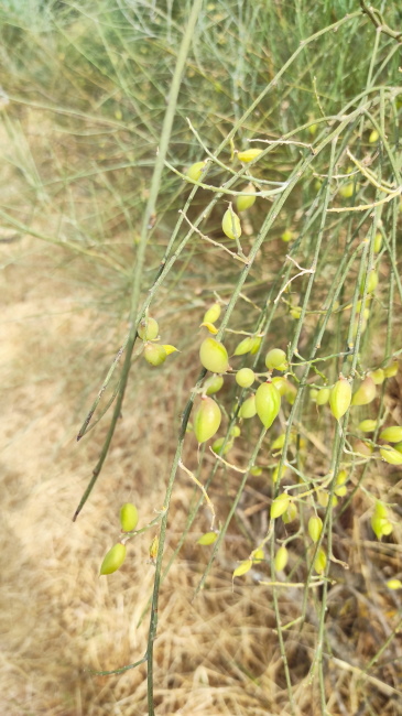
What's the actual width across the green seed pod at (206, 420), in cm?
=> roughly 0.8cm
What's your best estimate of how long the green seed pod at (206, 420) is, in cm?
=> It comes to about 1.4cm.
